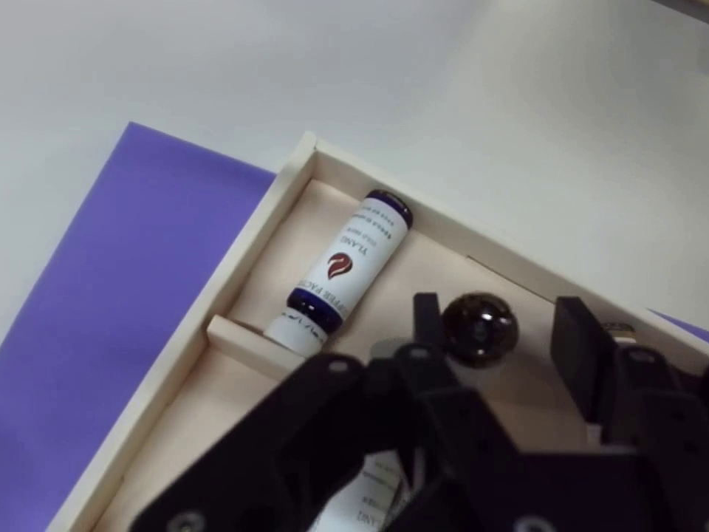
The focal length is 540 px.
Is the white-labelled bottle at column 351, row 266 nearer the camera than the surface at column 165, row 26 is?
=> Yep.
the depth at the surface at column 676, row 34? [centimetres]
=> Roughly 34.1 centimetres.
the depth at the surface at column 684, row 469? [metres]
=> Roughly 0.077 metres.
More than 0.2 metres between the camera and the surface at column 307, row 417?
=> Nope.
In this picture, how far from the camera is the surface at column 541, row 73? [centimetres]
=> The surface at column 541, row 73 sits about 30.7 centimetres away.
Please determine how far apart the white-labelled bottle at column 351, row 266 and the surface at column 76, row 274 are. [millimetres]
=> Roughly 108 millimetres in a straight line.
